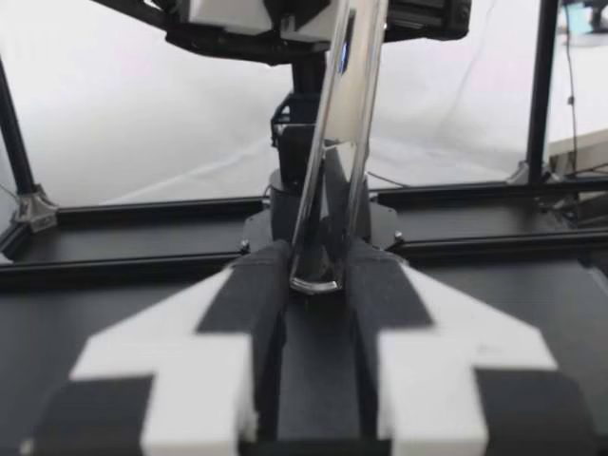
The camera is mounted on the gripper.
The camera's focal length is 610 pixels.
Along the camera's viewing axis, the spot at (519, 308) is sixty-two centimetres out.
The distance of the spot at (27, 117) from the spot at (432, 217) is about fifty-nine centimetres.
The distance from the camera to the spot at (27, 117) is eighty-seven centimetres.
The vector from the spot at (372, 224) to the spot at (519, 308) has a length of twenty-one centimetres.
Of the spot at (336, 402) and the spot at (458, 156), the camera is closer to the spot at (336, 402).
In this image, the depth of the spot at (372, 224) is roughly seventy-five centimetres.
